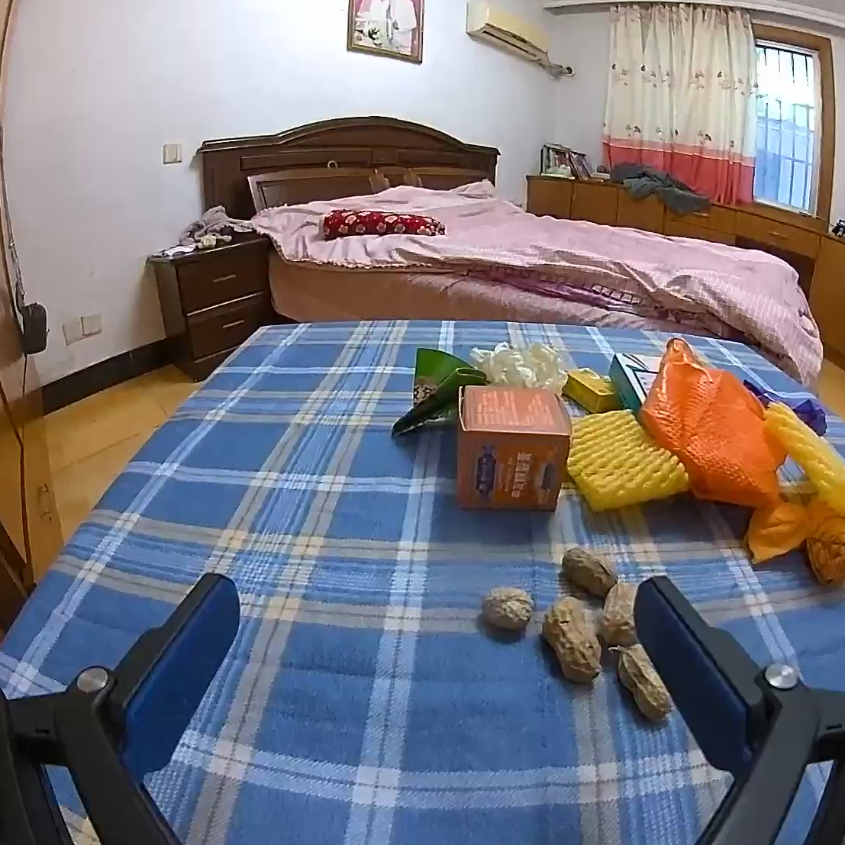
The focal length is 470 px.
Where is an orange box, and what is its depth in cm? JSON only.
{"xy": [514, 436], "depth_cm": 20.0}
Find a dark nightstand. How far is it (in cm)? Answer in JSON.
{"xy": [214, 291], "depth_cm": 160.2}
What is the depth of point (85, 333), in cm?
151.3
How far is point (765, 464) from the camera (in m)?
0.200
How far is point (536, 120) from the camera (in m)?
3.144
